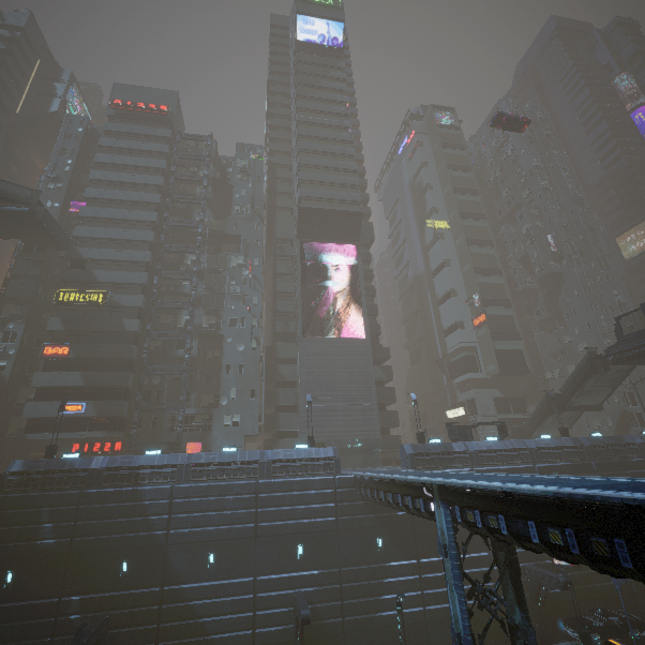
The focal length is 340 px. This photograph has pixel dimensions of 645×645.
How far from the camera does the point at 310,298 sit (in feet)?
218

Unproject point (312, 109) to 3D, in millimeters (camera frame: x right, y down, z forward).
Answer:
(-1710, -34319, 54561)

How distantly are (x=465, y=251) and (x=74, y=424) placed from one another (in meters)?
61.6

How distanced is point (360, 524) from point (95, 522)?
18.5 meters

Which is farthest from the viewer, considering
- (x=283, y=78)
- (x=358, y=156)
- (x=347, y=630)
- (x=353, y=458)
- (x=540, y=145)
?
(x=540, y=145)

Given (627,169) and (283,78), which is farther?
(627,169)

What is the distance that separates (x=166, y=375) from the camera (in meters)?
39.4

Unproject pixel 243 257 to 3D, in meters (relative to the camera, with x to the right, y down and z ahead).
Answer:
(-11.00, -9.05, 47.24)

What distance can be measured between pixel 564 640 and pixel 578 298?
50010 mm

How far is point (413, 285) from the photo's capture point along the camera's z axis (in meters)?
75.3

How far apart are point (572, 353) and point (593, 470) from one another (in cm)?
3506

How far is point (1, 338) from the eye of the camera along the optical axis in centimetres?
3610

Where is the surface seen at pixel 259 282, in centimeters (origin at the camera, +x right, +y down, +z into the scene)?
(-855, -548, 4614)

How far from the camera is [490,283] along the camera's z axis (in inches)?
2344

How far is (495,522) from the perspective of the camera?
12.0 m

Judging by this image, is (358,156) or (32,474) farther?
(358,156)

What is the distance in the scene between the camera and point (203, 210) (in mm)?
46600

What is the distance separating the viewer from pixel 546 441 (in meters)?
32.7

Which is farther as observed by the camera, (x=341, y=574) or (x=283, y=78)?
(x=283, y=78)

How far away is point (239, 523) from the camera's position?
24.7m

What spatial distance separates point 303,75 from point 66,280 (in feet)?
162

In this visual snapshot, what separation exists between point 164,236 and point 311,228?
19.4 meters

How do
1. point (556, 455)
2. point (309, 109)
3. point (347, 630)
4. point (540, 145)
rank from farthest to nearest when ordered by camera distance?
point (540, 145) → point (309, 109) → point (556, 455) → point (347, 630)
